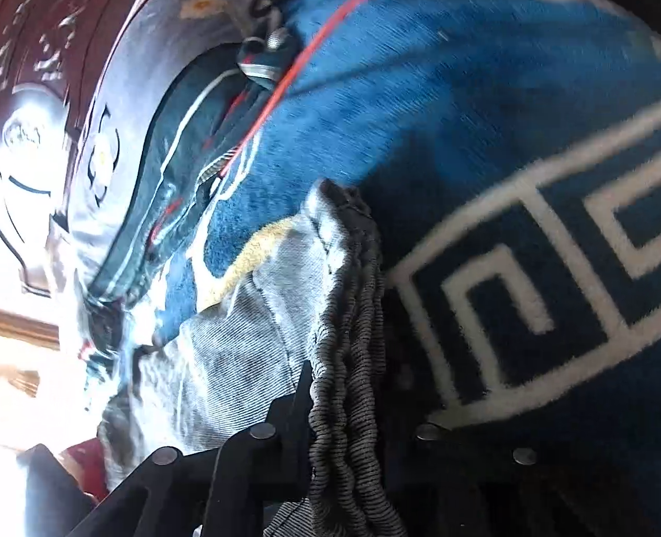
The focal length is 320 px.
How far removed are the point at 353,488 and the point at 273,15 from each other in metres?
0.364

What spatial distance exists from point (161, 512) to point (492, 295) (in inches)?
3.94

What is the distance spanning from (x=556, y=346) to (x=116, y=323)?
2.290 feet

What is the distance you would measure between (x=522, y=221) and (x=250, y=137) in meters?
0.211

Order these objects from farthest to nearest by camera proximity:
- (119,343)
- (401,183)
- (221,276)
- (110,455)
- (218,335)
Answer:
(119,343), (110,455), (221,276), (218,335), (401,183)

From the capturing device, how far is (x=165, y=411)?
0.238 meters

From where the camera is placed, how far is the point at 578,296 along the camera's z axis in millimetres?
65

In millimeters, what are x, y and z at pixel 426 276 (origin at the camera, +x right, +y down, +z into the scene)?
(30, 2, 99)

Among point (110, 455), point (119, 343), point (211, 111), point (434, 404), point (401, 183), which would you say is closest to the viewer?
point (434, 404)

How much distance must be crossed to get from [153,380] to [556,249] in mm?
331

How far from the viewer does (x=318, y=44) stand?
7.09 inches

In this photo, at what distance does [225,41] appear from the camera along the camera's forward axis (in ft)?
0.827

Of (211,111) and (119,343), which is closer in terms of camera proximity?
(211,111)

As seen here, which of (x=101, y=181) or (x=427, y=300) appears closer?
(x=427, y=300)

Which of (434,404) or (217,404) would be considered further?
(217,404)

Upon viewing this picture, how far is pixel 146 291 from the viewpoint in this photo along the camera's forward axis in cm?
43.0

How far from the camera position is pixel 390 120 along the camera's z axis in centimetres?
12.5

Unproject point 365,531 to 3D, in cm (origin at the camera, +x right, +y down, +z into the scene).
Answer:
(0.9, 7.3, 6.7)

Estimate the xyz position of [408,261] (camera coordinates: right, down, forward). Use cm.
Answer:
(2.6, -0.3, 10.6)

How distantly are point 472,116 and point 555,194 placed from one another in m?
0.043

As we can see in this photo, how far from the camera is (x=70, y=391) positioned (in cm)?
89.3

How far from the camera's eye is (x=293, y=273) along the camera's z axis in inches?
5.36

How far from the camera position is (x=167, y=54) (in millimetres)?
259
